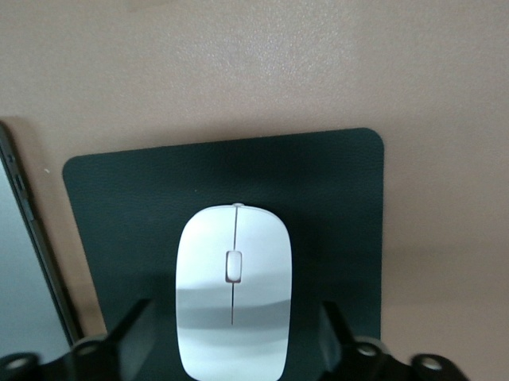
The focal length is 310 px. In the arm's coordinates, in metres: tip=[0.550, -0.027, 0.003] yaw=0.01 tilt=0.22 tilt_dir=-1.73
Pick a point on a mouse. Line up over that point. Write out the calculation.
Mouse: at (233, 290)
Spot straight below the gripper: (237, 310)
Gap right in the image ≈ -0.001 m
Gap up in the image ≈ 0.016 m
Image right, in the arm's axes = (cos(yaw), sin(yaw)) = (cos(0.01), sin(0.01)) = (1.000, 0.010)
Image up, in the arm's axes = (-sin(yaw), cos(yaw)) = (-0.010, 1.000)
Move = gap right × image right + gap up × image up = -0.001 × (1.000, 0.010) + 0.016 × (-0.010, 1.000) = (-0.001, 0.016) m
New position = tip + move = (0.550, -0.027) + (-0.001, 0.016) = (0.549, -0.011) m
Distance to move = √((-0.001)² + 0.016²) = 0.016 m
Lined up to begin with (within 0.02 m)? 0.016 < 0.02, so yes
